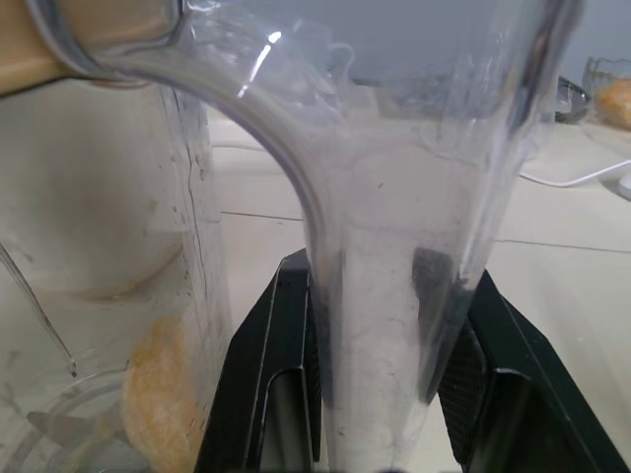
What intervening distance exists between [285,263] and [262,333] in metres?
0.018

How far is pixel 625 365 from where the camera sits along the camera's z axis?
0.205 metres

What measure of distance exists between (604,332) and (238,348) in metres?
0.244

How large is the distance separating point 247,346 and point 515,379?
0.042 meters

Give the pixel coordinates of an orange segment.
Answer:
(159, 395)

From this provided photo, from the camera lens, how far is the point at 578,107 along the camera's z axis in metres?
0.495

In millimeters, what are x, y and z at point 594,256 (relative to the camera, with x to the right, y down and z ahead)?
(204, 15, 277)

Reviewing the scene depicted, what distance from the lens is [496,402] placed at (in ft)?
0.198

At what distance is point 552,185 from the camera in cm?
36.0

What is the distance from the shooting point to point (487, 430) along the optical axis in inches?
2.44

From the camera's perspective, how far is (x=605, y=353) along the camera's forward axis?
21.0 cm

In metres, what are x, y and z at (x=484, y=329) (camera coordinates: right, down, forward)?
(0.029, 0.016, 0.065)

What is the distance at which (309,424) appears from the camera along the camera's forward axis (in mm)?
66

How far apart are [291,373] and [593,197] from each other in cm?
38.8

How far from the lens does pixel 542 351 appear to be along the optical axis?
0.063m
